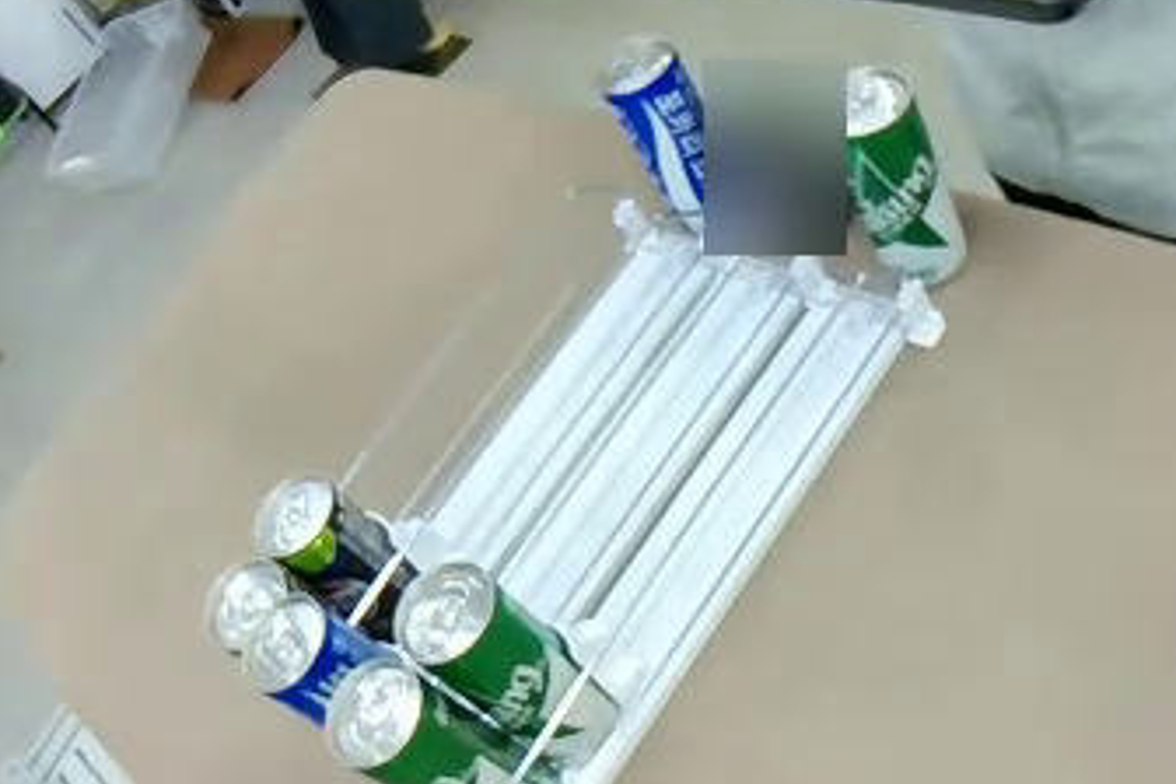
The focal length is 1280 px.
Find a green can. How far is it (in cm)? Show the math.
Location: (456, 628)
Endpoints: (472, 702), (542, 624)
Size in pixels = sqrt((542 - 472)^2 + (702 - 624)^2) = 105 px
Real size ≈ 4.8 cm
Depth = focal length * real size / size in pixels = 1280 * 4.8 / 105 = 58.5 cm
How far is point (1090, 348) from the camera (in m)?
0.67
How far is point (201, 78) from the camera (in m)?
3.12
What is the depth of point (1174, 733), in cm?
55.2
